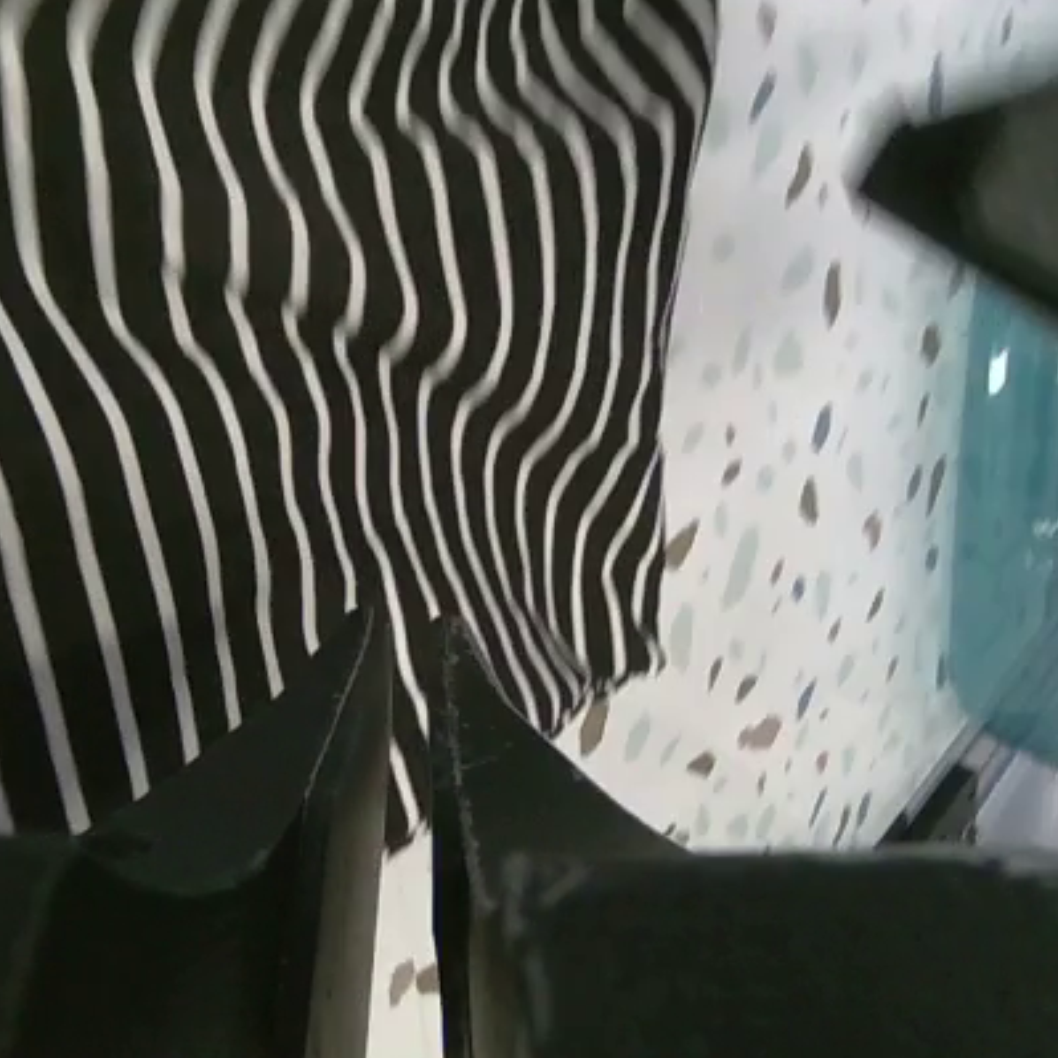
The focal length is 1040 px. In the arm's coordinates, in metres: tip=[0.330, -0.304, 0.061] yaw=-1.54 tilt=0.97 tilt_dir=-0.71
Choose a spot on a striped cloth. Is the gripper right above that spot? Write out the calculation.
Striped cloth: at (144, 221)
Spot straight below the gripper: (226, 564)
Offset right in the picture ≈ -0.014 m
Offset up in the picture ≈ 0.057 m
Picture right, in the arm's axes = (cos(yaw), sin(yaw)) = (cos(-1.54), sin(-1.54)) = (0.031, -1.000)
Picture up, in the arm's axes = (-sin(yaw), cos(yaw)) = (1.000, 0.031)
Move = offset right · picture right + offset up · picture up = -0.014 · (0.031, -1.000) + 0.057 · (1.000, 0.031) = (0.057, 0.016) m
New position = tip + move = (0.330, -0.304) + (0.057, 0.016) = (0.387, -0.288) m
Distance to move = √(0.057² + 0.016²) = 0.059 m
Lined up (within 0.02 m)? 0.059 ≥ 0.02, so no
